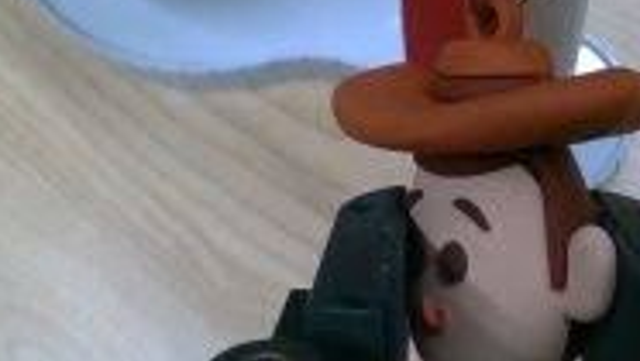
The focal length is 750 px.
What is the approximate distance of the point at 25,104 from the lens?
0.918 ft

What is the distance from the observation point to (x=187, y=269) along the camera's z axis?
0.25 m

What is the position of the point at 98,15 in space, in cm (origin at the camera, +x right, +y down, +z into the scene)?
(-7.2, -5.5, 26.7)

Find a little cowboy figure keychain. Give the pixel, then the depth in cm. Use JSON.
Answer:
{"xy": [497, 297], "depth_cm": 8.8}

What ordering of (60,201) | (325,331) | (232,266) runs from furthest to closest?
(60,201) → (232,266) → (325,331)

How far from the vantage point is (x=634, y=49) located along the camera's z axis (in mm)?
233

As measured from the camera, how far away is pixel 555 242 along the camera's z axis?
0.288 ft

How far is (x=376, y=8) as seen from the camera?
24.0 cm

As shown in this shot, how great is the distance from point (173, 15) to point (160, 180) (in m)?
0.06

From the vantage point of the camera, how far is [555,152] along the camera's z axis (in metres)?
0.09

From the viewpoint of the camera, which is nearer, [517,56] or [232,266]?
[517,56]

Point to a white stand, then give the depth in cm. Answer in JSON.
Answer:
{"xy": [225, 5], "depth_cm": 25.5}

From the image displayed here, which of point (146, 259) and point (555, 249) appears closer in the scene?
point (555, 249)

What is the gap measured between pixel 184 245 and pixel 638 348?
19.1 centimetres

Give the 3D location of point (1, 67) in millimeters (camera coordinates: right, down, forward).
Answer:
(-110, -39, 286)

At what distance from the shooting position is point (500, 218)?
90 millimetres

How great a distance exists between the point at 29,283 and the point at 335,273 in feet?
0.66

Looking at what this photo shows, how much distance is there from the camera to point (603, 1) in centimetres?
23.9

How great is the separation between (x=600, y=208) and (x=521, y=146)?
0.02 metres
